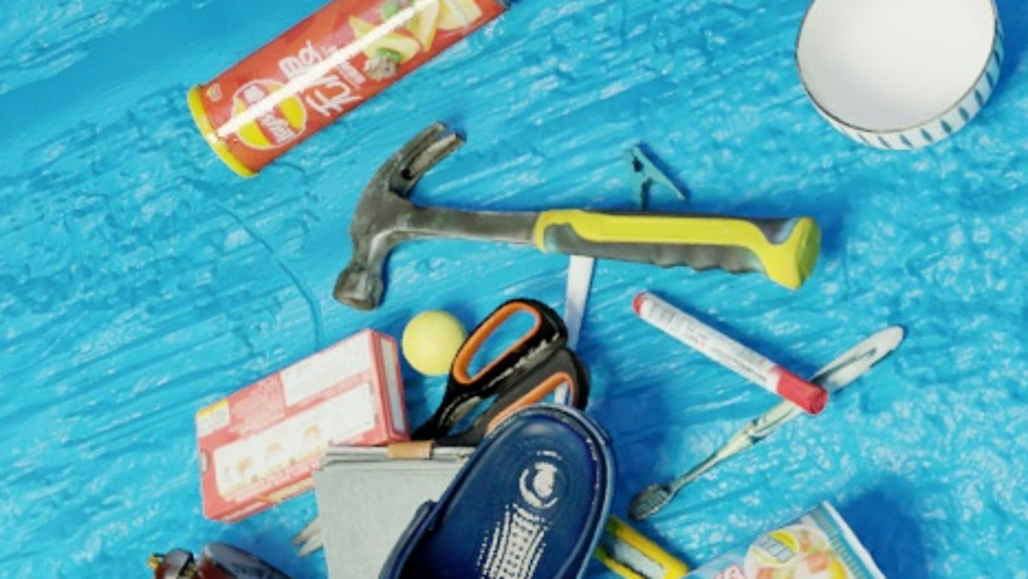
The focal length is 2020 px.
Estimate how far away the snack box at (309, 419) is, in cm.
126.1
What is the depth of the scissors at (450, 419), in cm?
123.5
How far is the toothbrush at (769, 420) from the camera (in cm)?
115.4
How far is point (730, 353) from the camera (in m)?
1.16
